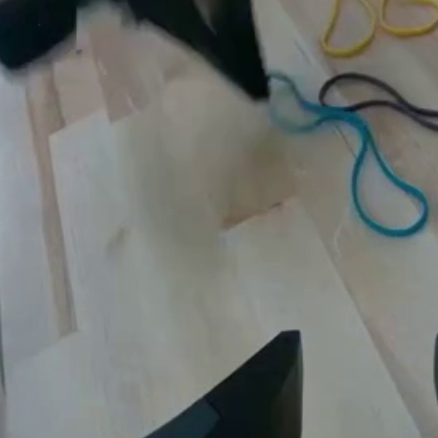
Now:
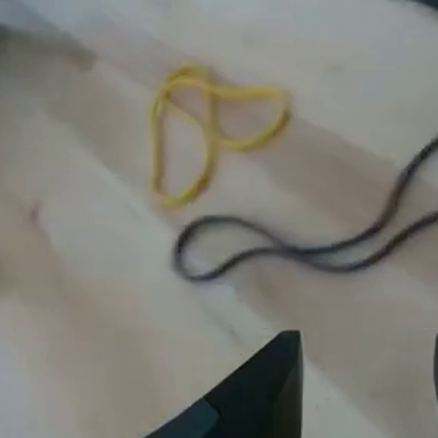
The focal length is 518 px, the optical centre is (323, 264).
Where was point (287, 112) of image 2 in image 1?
out of view
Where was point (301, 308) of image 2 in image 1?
[402, 144]
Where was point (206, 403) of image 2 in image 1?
on the gripper
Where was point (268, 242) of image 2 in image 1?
[393, 99]
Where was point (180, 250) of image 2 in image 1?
[327, 87]
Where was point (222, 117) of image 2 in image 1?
[389, 9]
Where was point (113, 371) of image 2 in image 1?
[254, 146]
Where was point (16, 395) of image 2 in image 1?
[176, 142]
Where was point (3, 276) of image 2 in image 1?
[187, 66]
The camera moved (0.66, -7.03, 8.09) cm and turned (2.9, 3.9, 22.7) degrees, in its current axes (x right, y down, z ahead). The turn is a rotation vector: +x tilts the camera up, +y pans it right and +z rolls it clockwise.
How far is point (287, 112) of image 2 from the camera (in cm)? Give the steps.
Same point in image 1: out of view, so can't triangulate
Estimated depth: about 22.4 cm
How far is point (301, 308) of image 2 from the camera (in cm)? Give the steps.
Same point in image 1: (402, 144)
Lens distortion: small
With the camera's turn undone = (402, 144) rotated by (-2.9, -3.9, -22.7) degrees = (320, 157)
Shift in y = 157 - 308 = -151 px
Pixels from centre = 157 - 264 = -107 px
Depth = (focal length * move down - pixels from centre * move ahead) / shift = (518 * (-7.03) - (-107) * 8.09) / (-151) = (-3641.54 - (-865.63)) / (-151) = -2775.91 / (-151) = 18.4 cm
